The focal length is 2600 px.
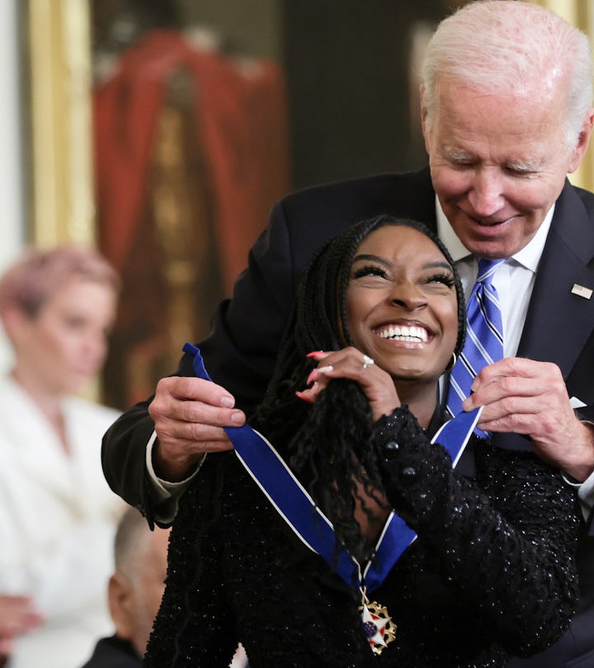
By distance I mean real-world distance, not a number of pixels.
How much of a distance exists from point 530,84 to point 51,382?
7.86m

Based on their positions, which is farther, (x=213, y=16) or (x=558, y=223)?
(x=213, y=16)

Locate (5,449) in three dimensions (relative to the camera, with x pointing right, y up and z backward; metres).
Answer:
(-1.36, -0.54, -12.08)

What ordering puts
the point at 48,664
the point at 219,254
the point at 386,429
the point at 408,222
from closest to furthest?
the point at 386,429 → the point at 408,222 → the point at 48,664 → the point at 219,254

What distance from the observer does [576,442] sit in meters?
4.59

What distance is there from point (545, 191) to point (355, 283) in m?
0.75

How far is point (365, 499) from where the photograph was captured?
14.4ft

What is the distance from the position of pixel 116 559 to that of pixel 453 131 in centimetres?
326

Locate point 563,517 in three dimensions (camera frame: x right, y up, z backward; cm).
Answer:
(46, -32, -449)

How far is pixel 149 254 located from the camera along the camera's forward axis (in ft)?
43.2

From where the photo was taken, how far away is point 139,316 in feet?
42.8

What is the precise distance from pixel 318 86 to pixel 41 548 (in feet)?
8.93

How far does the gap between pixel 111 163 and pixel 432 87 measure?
7954 millimetres

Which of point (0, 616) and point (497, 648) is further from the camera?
point (0, 616)

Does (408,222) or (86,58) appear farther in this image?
(86,58)

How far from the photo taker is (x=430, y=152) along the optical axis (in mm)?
5348

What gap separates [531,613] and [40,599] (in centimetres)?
737

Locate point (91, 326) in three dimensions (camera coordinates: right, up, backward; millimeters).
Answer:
(-1036, 39, -13062)

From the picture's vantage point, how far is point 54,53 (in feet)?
43.2

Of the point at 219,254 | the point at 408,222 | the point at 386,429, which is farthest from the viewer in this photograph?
the point at 219,254

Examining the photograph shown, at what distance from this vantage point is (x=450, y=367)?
15.2 feet

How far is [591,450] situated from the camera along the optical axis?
4.66 m

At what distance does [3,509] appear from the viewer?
466 inches
